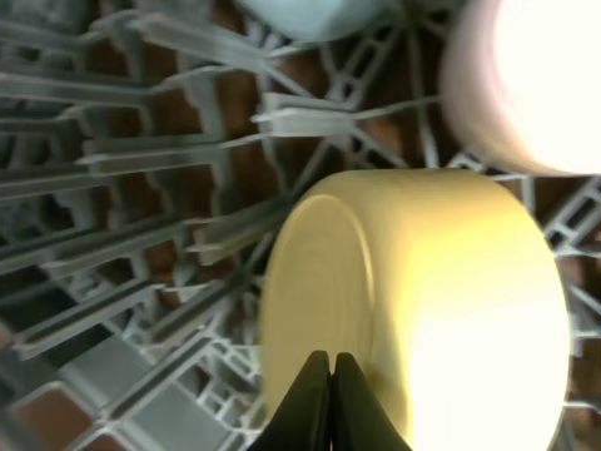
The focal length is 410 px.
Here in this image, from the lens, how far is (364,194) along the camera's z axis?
0.111 m

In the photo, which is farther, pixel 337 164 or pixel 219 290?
pixel 219 290

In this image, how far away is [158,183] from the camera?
0.775ft

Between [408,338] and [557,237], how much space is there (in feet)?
0.419

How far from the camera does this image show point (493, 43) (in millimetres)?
83

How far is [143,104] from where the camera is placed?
9.10 inches

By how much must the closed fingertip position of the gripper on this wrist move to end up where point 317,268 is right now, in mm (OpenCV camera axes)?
(-1, -21, 32)

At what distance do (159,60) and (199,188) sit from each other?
0.072m

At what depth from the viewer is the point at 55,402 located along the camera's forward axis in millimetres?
233

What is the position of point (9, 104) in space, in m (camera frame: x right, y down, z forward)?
(-0.181, -0.076, 0.265)

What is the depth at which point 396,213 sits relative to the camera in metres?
0.102

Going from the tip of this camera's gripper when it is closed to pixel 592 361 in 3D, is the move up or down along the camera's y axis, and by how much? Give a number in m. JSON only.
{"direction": "down", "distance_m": 0.031}

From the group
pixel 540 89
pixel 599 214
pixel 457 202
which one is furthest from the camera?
pixel 599 214

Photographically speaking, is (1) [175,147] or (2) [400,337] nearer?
(2) [400,337]

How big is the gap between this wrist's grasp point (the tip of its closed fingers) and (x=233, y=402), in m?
0.189

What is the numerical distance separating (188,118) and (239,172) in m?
0.041

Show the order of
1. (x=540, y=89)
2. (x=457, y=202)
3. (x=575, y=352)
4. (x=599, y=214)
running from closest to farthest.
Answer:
(x=540, y=89) → (x=457, y=202) → (x=599, y=214) → (x=575, y=352)

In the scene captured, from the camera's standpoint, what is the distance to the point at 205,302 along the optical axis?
0.219m

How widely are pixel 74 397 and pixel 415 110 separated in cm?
24.1

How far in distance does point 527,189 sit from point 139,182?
21.1 centimetres

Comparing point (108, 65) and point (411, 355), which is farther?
point (108, 65)

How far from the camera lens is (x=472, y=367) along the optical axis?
88 millimetres

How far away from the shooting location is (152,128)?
236mm

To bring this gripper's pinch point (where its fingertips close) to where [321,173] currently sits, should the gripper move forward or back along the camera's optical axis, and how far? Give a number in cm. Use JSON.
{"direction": "forward", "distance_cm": 11.0}

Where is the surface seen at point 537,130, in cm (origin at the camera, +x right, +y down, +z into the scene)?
(5.5, -2.2, 9.0)

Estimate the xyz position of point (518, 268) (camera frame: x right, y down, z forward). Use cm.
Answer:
(5.3, 1.1, 9.5)
